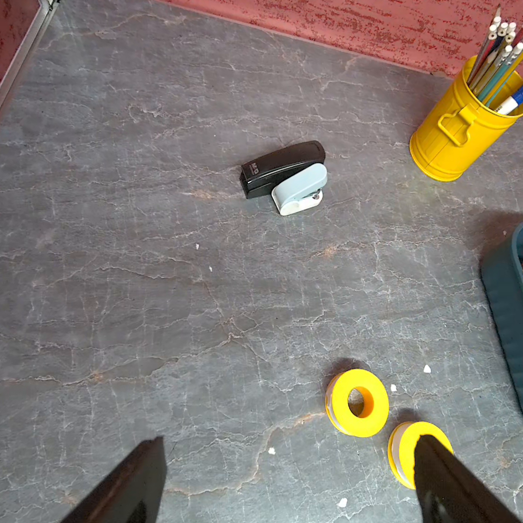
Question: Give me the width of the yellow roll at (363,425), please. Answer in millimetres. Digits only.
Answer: 63

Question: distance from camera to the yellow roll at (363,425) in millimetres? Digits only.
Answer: 295

